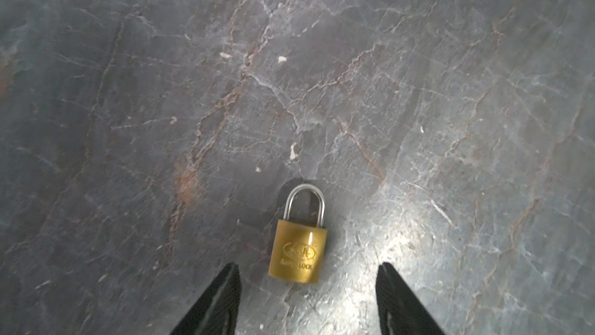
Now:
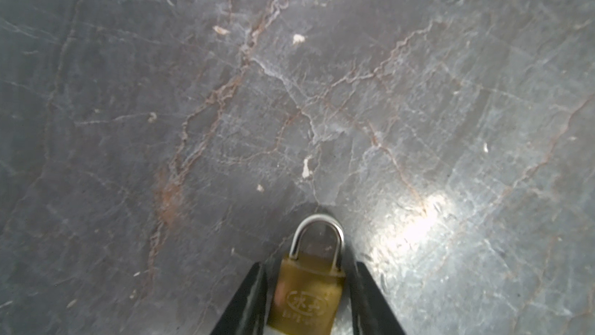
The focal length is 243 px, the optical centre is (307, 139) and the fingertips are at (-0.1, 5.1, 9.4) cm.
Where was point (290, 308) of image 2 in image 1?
[286, 257]
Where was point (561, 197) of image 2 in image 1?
[479, 162]
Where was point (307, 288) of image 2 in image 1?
[299, 240]
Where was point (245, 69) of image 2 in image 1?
[244, 82]
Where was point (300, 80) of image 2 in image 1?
[285, 88]
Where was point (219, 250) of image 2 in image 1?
[227, 221]
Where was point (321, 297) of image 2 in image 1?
[310, 246]
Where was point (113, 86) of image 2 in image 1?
[142, 98]
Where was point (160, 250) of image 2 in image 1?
[179, 225]
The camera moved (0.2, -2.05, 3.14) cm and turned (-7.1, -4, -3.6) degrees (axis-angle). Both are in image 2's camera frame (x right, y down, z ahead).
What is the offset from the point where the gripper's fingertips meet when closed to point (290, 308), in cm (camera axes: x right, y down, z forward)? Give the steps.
In image 1: (286, 257)
Lens distortion: small
Without the rotation = (286, 257) rotated by (7.1, 4, 3.6) degrees = (298, 220)
Parallax in y = 220 − 308 = -88 px
Pixels from centre = 220 − 139 = 81 px
Depth = (focal length × move down − pixels from centre × move ahead) / parallax = (243 × (-2.05) − 81 × 3.14) / (-88) = (-498.15 − 254.34) / (-88) = -752.49 / (-88) = 8.6 cm
Right of the camera ≈ -0.6 cm
Down from the camera ≈ 5.6 cm
From the fingertips = (right, down, depth) − fingertips = (-0.6, 5.6, 8.6) − (-0.1, 5.1, 9.4) = (-0.5, 0.5, -0.8) cm
If I closed now, would that point be between the fingertips? yes
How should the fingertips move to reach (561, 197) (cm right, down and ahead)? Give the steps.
In image 1: (479, 162)
Lens distortion: small
Without the rotation = (479, 162) rotated by (7.1, 4, 3.6) degrees = (504, 144)
Parallax in x = 504 − 561 = -57 px
Pixels from centre = 504 − 307 = 197 px
Depth = (focal length × move right − pixels from centre × move ahead) / parallax = (243 × 0.2 − 197 × 3.14) / (-57) = (48.6 − 618.58) / (-57) = -569.98 / (-57) = 10.0 cm
Right of the camera = (x − centre x) × depth / focal length = (561 − 307) × 10.0 / 243 = 10.5 cm
Down from the camera = (y − centre y) × depth / focal length = (197 − 139) × 10.0 / 243 = 2.4 cm
From the fingertips = (right, down, depth) − fingertips = (10.5, 2.4, 10.0) − (-0.1, 5.1, 9.4) = (10.6, -2.7, 0.6) cm
If I closed now, would that point be between the fingertips? no
